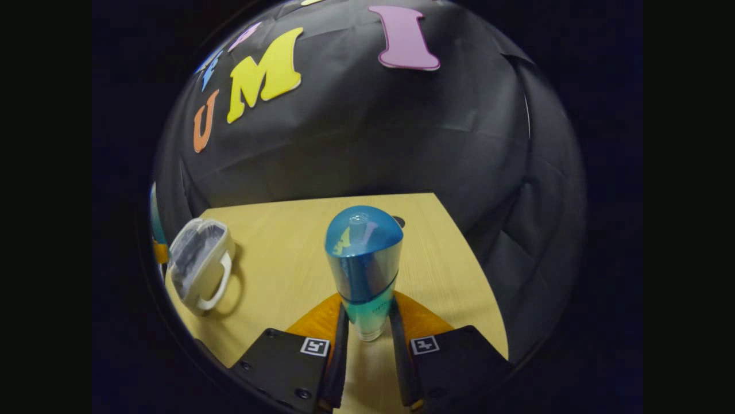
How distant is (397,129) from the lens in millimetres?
418

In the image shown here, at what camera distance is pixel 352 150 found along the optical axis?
462mm

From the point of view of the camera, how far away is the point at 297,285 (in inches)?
10.09

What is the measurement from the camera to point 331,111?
15.51 inches

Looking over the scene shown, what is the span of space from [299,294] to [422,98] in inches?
21.58

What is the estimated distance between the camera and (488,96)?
33.6cm

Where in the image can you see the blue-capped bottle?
[365, 261]

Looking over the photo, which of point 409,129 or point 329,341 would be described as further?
point 409,129

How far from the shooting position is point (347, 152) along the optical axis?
0.465m

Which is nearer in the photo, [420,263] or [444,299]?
[444,299]

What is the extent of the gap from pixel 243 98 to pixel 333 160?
0.441 metres

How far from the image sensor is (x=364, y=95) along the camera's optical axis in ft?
1.197

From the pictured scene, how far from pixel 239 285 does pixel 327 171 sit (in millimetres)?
408

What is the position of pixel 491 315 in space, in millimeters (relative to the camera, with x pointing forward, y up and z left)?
(167, -169, -172)

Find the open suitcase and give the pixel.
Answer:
(201, 261)

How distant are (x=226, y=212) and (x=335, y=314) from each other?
698 millimetres

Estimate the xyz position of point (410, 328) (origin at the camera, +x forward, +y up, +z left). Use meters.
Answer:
(0.086, -0.083, -0.024)

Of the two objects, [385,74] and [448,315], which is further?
[385,74]

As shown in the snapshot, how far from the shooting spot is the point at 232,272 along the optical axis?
0.277m
